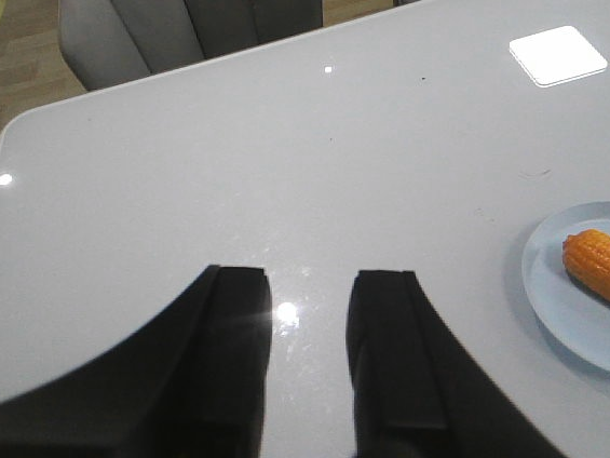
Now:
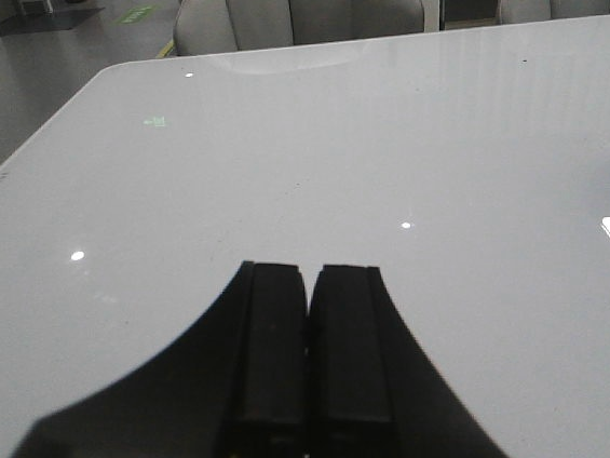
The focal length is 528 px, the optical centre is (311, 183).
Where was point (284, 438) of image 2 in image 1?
on the gripper
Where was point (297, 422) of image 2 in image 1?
on the gripper
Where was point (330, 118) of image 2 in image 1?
[261, 200]
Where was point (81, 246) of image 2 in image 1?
hidden
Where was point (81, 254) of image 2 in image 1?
hidden
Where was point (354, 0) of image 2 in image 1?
out of view
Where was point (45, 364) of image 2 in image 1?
out of view
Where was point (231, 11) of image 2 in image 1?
[117, 5]
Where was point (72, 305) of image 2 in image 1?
out of view
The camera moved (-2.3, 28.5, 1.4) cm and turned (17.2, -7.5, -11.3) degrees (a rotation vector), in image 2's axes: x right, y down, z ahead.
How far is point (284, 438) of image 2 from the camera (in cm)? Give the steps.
Match in image 1: it moves with the camera, so can't triangulate
Depth by eye ≈ 7.1 cm
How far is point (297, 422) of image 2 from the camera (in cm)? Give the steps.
Match in image 1: it moves with the camera, so can't triangulate
Depth by eye ≈ 7.2 cm
